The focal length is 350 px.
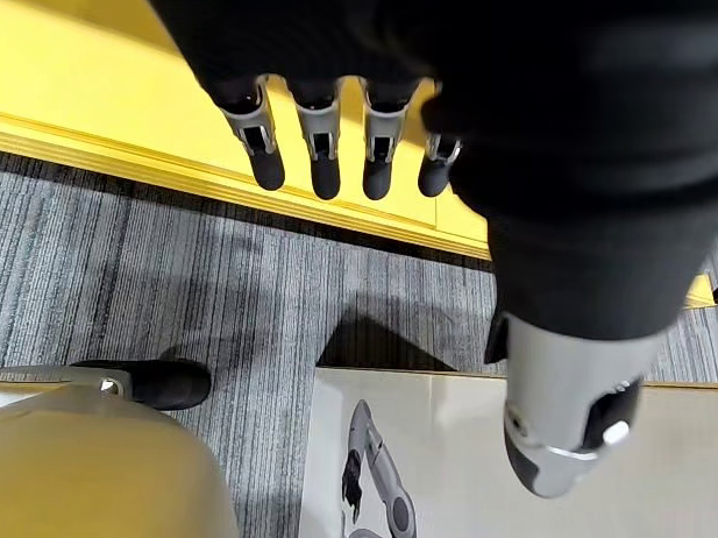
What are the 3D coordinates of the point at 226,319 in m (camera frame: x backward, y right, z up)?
(-0.566, -0.211, -0.081)

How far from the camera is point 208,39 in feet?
0.243

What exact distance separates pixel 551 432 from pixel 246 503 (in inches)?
22.26

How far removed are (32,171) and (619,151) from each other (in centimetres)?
67.8

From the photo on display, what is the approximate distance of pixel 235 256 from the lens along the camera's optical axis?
59.5 cm

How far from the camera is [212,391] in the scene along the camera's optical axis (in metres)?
0.530

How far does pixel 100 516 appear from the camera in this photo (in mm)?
134

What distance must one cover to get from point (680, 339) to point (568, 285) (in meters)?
1.506

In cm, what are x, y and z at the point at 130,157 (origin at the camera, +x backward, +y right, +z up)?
(-39.1, -24.6, 12.0)

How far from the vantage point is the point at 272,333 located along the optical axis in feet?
1.924

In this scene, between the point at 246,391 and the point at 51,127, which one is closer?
the point at 51,127

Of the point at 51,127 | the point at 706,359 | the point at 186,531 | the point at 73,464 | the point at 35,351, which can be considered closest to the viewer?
the point at 73,464

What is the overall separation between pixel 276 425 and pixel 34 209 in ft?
1.506

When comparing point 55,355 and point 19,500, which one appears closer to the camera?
point 19,500

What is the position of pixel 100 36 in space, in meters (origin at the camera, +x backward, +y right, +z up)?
(-0.387, -0.275, 0.247)

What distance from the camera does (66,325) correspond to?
49.0cm

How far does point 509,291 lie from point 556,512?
0.666 ft

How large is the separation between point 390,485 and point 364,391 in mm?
109

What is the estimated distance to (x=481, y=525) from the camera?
23.9 centimetres

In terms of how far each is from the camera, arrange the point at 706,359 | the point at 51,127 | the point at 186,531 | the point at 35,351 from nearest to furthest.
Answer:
the point at 186,531 → the point at 51,127 → the point at 35,351 → the point at 706,359

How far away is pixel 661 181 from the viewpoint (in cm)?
4.8

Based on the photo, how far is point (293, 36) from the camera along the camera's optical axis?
0.224 ft

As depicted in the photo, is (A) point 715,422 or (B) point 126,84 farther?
(B) point 126,84
